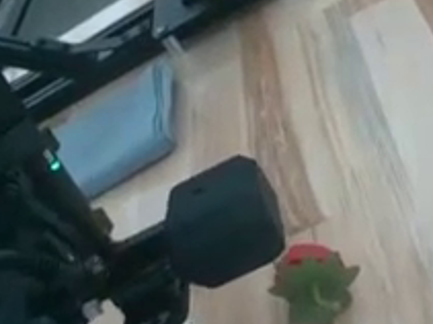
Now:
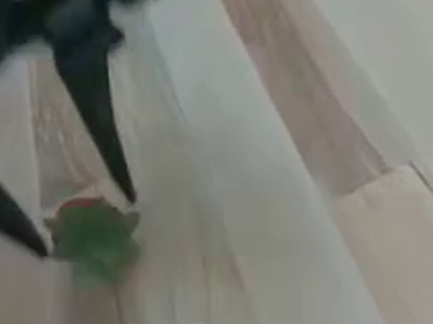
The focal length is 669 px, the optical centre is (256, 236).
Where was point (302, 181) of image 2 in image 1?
out of view
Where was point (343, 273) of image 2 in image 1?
out of view
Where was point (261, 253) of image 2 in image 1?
out of view
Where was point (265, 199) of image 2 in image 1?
out of view
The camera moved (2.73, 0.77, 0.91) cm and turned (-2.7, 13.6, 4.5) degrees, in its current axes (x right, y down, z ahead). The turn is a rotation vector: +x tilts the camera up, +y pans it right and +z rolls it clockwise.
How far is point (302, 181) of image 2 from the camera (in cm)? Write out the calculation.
Match in image 1: out of view, so can't triangulate
Depth by eye ≈ 29.0 cm
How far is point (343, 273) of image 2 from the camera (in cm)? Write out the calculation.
Match in image 1: out of view, so can't triangulate
Depth by eye ≈ 25.6 cm
